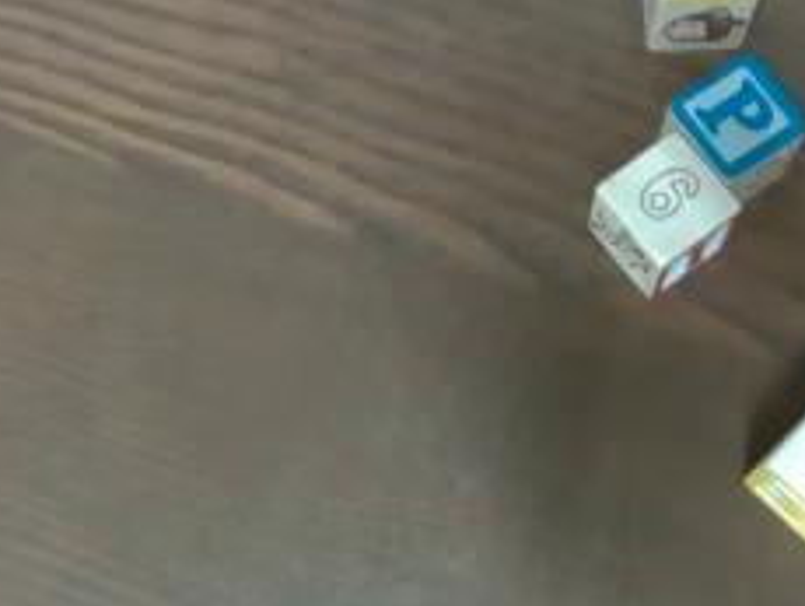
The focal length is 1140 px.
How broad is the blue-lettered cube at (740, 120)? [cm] 3.6 cm
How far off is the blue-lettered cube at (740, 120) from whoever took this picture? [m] 0.323 m
